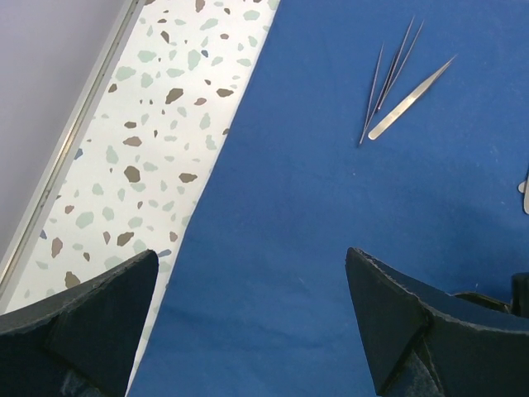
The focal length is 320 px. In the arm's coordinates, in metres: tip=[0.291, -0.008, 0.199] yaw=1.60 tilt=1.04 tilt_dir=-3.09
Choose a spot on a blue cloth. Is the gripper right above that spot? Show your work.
Blue cloth: pixel (256, 322)
Where the gripper would land: (266, 260)
Offset right in the image ≈ -0.010 m
Offset up in the image ≈ -0.061 m
Image right, in the arm's axes = (cos(yaw), sin(yaw)) = (cos(1.60), sin(1.60)) = (-0.029, 1.000)
Image up, in the arm's axes = (-sin(yaw), cos(yaw)) = (-1.000, -0.029)
Move = offset right * image right + offset up * image up = -0.010 * (-0.029, 1.000) + (-0.061) * (-1.000, -0.029) = (0.061, -0.008) m
Target = tip + move = (0.291, -0.008) + (0.061, -0.008) = (0.352, -0.016) m
Distance to move = sqrt(0.061^2 + (-0.008)^2) = 0.062 m
Lined up (within 0.02 m)? 0.062 >= 0.02, so no
